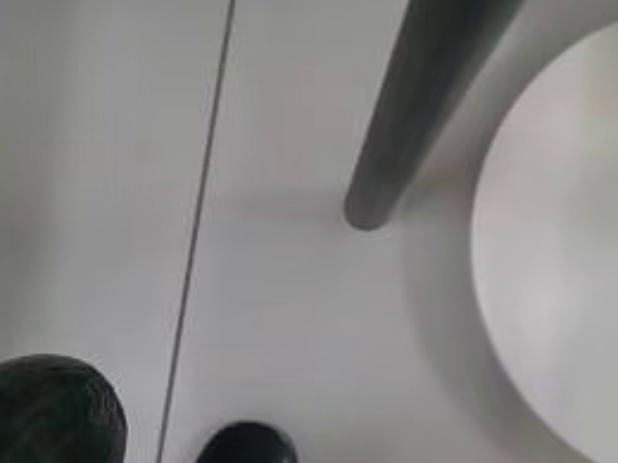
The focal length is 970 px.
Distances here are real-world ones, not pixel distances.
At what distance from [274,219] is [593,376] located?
227 millimetres

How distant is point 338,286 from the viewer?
635 mm

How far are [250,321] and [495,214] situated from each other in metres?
0.172

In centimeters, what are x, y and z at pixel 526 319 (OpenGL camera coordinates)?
(13.6, -5.5, -60.1)

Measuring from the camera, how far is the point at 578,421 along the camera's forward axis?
0.592 metres

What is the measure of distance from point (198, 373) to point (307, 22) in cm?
24.7

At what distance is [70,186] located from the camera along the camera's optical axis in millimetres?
638

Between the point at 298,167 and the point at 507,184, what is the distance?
137 mm

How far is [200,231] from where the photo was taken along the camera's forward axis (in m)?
0.638

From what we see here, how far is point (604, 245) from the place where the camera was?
611mm

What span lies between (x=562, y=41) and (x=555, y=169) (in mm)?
95

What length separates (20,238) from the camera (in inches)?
24.85

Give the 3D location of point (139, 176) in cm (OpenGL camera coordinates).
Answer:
(-11.2, 3.6, -64.1)

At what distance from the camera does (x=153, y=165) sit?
64.3 cm

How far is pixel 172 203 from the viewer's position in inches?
25.17

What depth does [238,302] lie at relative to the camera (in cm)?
63.2

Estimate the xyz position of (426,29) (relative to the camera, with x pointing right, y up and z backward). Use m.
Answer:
(0.032, 0.055, -0.265)

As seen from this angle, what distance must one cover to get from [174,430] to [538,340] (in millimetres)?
239
